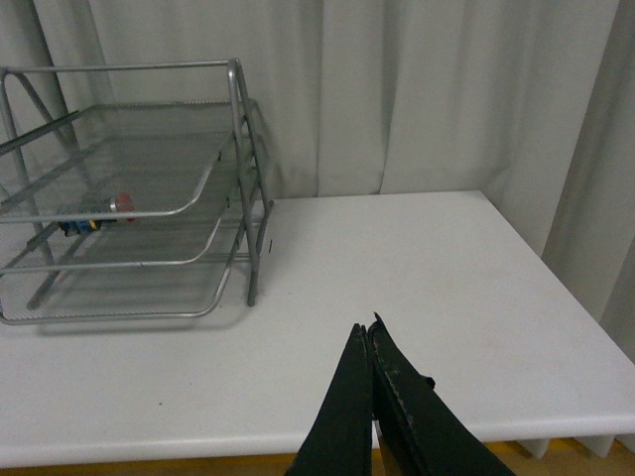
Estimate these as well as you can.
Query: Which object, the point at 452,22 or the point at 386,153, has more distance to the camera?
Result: the point at 386,153
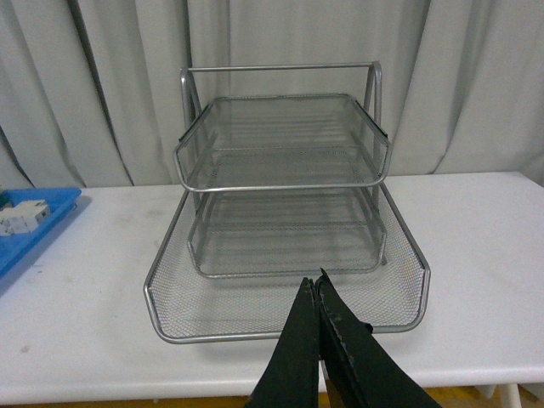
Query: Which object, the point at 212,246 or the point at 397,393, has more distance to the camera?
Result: the point at 212,246
